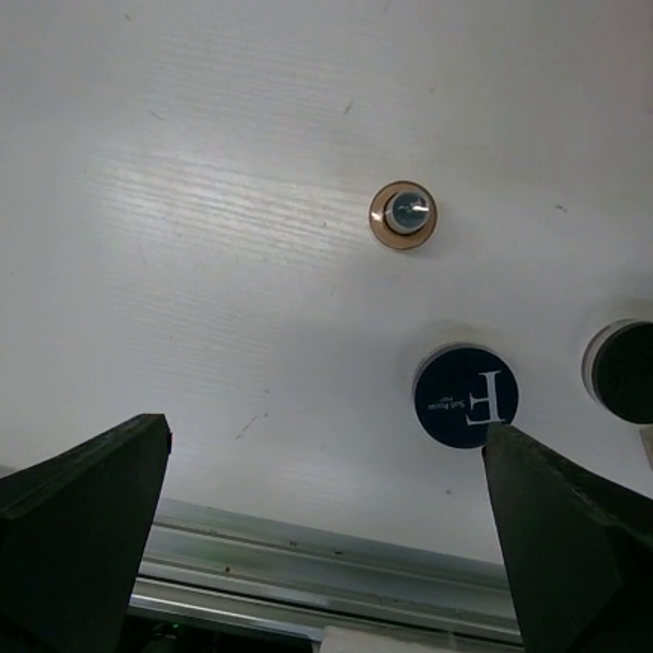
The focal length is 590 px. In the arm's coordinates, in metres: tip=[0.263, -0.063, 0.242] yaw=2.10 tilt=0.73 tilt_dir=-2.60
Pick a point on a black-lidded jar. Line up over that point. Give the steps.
Black-lidded jar: at (641, 364)
Spot straight below the gripper: (340, 338)
Gap right in the picture: about 0.179 m
Gap up in the picture: about -0.011 m
Picture right, in the arm's axes = (cos(yaw), sin(yaw)) = (cos(2.10), sin(2.10)) = (-0.505, 0.863)
Picture up, in the arm's axes = (-sin(yaw), cos(yaw)) = (-0.863, -0.505)
Move = gap right * picture right + gap up * picture up = 0.179 * (-0.505, 0.863) + (-0.011) * (-0.863, -0.505) = (-0.081, 0.160) m
New position = tip + move = (0.263, -0.063) + (-0.081, 0.160) = (0.182, 0.097) m
Length of the move = sqrt((-0.081)^2 + 0.160^2) = 0.179 m
Already lined up (within 0.02 m)? 0.179 >= 0.02, so no
